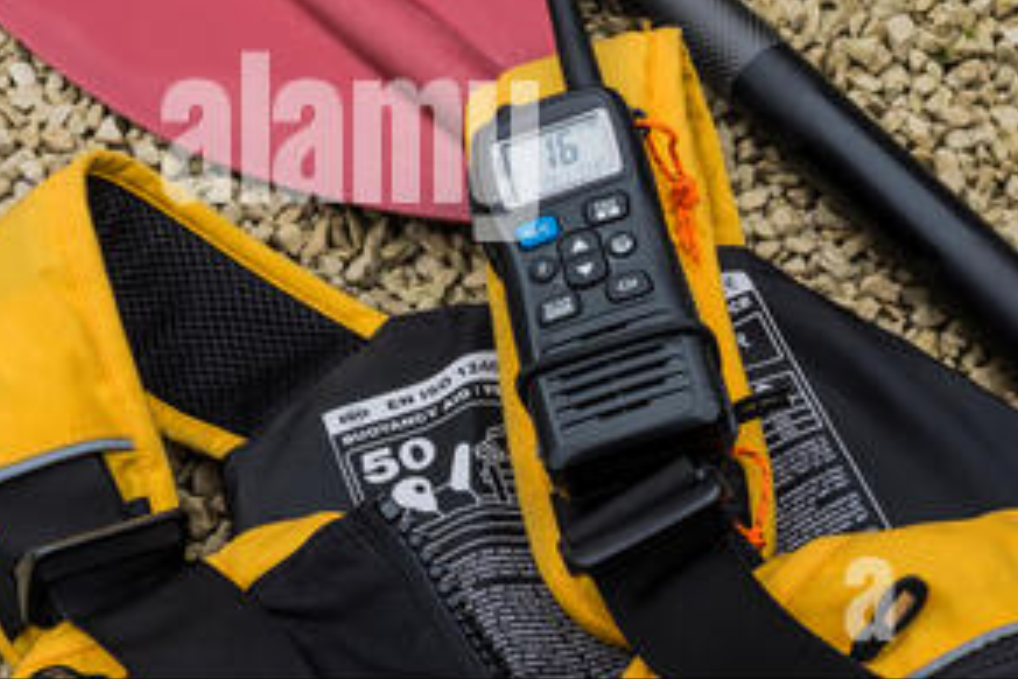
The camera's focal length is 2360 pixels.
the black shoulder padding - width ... 2.3 inches
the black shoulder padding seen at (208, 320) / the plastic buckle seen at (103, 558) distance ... 4.6 inches
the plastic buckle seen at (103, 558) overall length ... 2.4 inches
